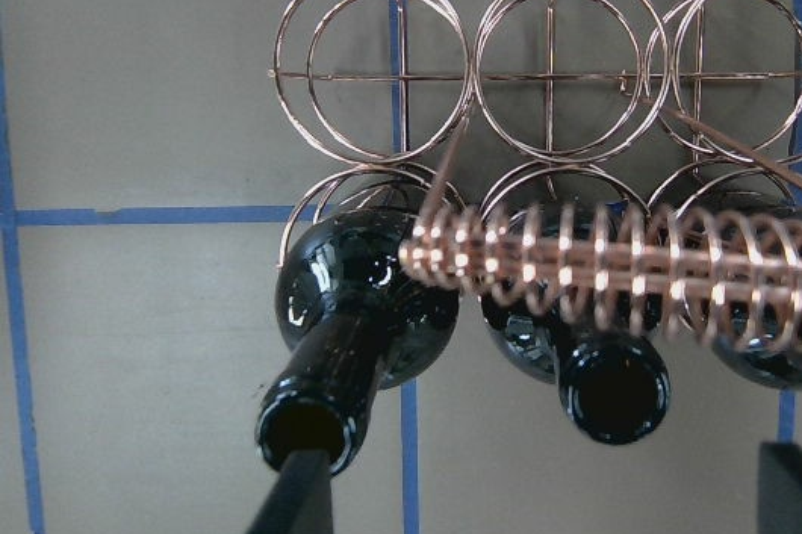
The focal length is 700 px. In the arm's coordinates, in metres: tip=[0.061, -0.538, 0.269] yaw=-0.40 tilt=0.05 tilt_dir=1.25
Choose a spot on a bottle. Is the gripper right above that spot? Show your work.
Bottle: pixel (368, 353)
Where the gripper would land: (521, 340)
Offset right in the picture ≈ -0.046 m
Offset up in the picture ≈ 0.012 m
Picture right, in the arm's axes = (cos(yaw), sin(yaw)) = (cos(-0.40), sin(-0.40)) = (0.921, -0.389)
Picture up, in the arm's axes = (-sin(yaw), cos(yaw)) = (0.389, 0.921)
Move = offset right × picture right + offset up × picture up = -0.046 × (0.921, -0.389) + 0.012 × (0.389, 0.921) = (-0.038, 0.029) m
Target = tip + move = (0.061, -0.538) + (-0.038, 0.029) = (0.023, -0.509) m
Length of the move = √((-0.038)² + 0.029²) = 0.048 m
Lined up (within 0.02 m)? 0.048 ≥ 0.02, so no
